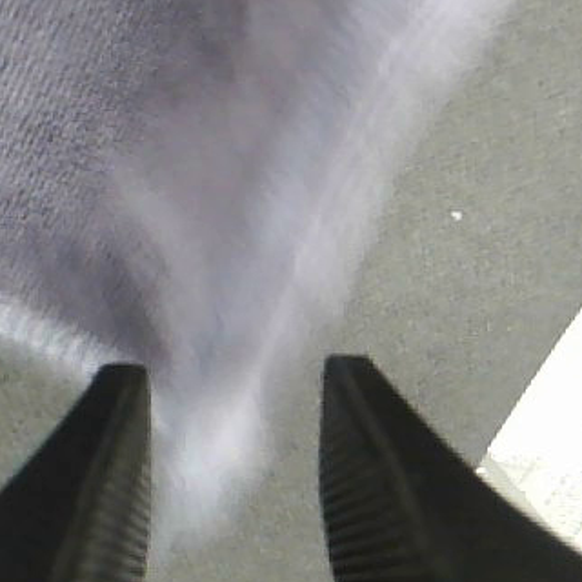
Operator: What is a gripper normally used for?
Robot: It is used for grasping and holding objects.
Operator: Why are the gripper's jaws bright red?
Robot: The gripper's jaws are actually black, not red.
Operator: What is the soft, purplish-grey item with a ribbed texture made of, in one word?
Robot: Fabric
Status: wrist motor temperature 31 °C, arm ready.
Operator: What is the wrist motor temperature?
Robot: 31 °C
Operator: How far apart are the fingertips and the towel @ [13, 28] in centimeters? Format: JSON
Robot: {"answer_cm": 7.1}
